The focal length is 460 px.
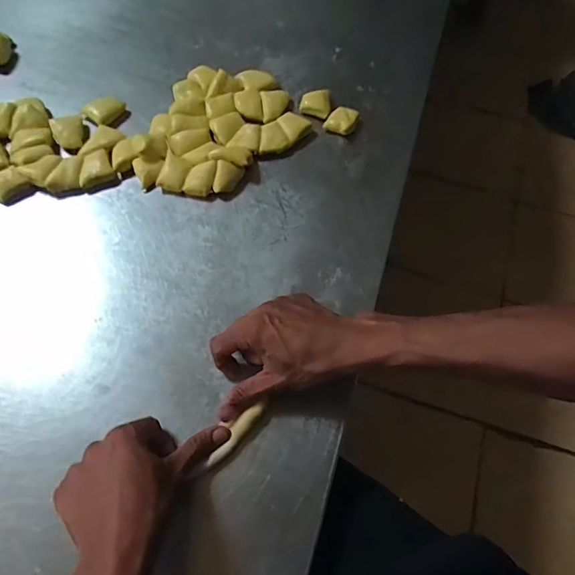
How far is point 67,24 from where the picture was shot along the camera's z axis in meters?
0.679

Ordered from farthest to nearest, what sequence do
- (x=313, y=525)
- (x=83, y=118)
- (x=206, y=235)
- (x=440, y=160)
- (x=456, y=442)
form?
(x=440, y=160) > (x=456, y=442) > (x=83, y=118) > (x=206, y=235) > (x=313, y=525)

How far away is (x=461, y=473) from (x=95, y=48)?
1.275 meters

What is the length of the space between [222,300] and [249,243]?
7.6 cm

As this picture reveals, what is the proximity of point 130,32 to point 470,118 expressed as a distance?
65.75 inches

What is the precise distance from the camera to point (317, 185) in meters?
0.558

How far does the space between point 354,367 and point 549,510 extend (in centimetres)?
109.5

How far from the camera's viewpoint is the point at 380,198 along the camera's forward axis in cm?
53.6

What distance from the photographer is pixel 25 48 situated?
2.118 ft

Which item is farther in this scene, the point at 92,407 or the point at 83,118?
the point at 83,118

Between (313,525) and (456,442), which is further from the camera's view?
(456,442)

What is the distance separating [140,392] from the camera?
44.7 centimetres

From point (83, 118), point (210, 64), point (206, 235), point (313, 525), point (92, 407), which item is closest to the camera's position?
point (313, 525)

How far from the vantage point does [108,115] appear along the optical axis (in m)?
0.587

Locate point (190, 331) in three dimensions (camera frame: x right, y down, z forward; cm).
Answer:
(-10.0, 4.5, 47.4)

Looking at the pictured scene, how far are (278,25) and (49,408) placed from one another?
0.593 meters

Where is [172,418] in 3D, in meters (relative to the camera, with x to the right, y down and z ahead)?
(-0.111, 0.126, 0.441)

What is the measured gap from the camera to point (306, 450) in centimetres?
42.3

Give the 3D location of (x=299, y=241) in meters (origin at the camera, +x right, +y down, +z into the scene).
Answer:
(0.013, -0.052, 0.523)

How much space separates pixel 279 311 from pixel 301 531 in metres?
0.189

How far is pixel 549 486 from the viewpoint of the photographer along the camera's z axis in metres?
1.163

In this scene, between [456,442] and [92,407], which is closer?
[92,407]

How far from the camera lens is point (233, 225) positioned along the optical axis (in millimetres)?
530
